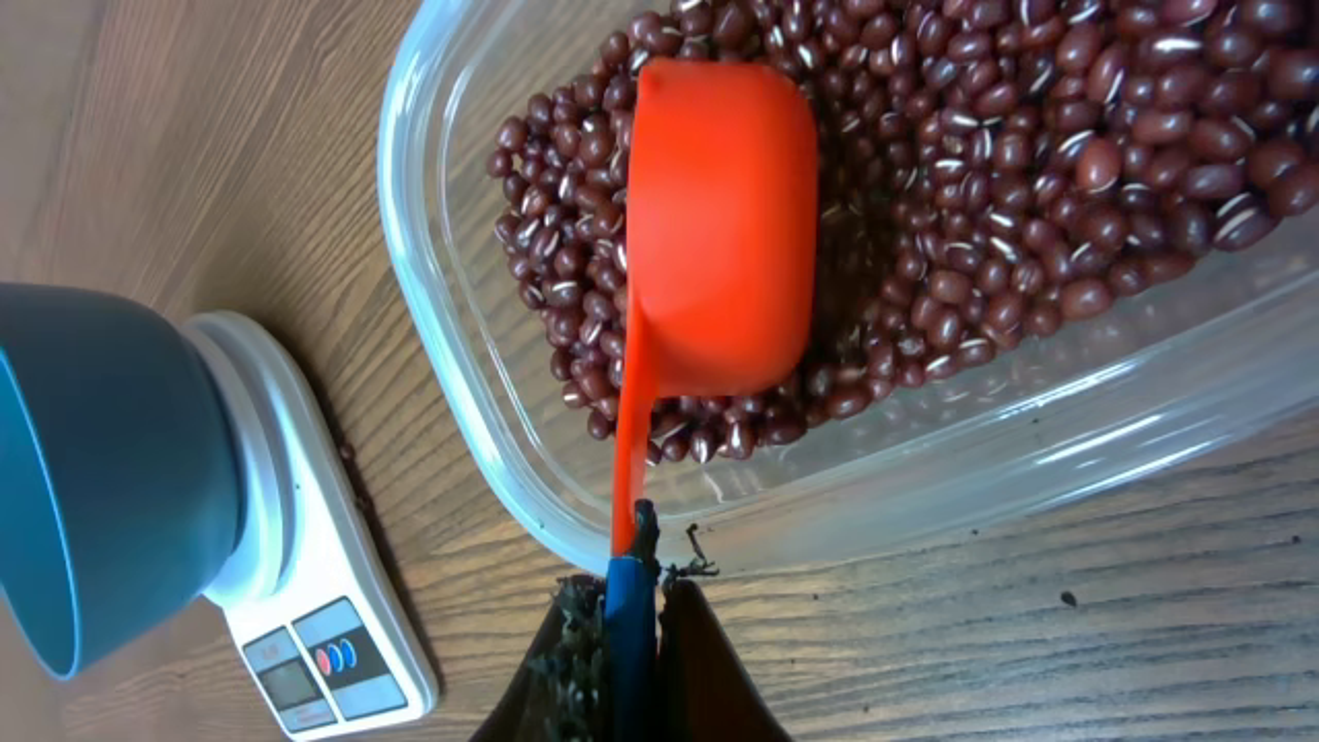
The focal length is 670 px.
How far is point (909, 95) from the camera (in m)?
0.126
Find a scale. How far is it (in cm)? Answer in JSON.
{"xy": [299, 590], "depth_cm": 31.1}
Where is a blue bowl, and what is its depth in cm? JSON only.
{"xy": [120, 495], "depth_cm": 23.5}
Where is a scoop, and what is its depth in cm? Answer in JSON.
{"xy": [726, 161], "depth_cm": 10.5}
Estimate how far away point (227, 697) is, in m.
0.458
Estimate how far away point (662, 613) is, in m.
0.079
